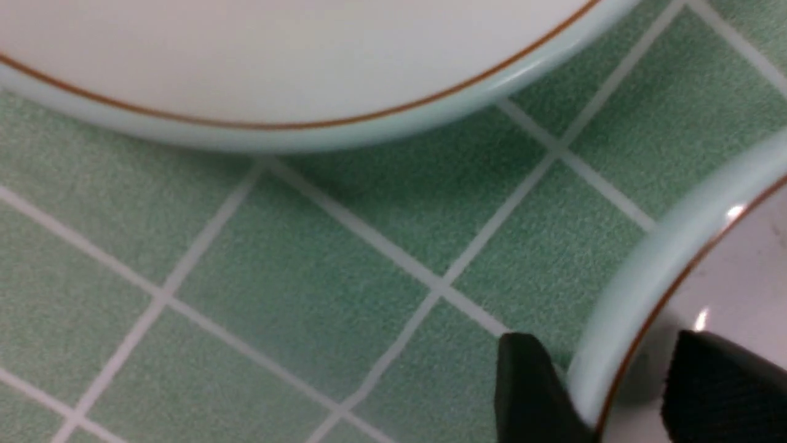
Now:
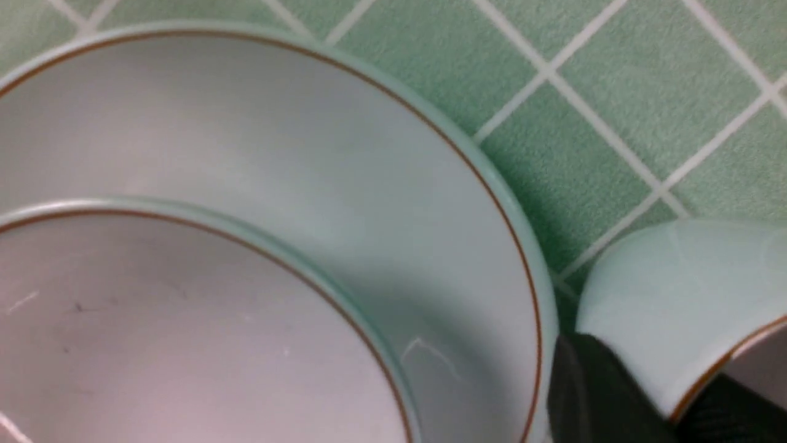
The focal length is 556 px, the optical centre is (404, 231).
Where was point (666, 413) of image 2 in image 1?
on the gripper
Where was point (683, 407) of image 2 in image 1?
on the gripper
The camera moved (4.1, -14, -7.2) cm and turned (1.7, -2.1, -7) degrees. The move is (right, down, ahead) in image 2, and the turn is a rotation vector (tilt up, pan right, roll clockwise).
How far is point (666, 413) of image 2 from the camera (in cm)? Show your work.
Same point in image 1: it moves with the camera, so can't triangulate
Depth ≈ 8.8 cm
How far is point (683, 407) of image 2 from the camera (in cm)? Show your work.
Same point in image 1: it moves with the camera, so can't triangulate
Depth ≈ 8.6 cm
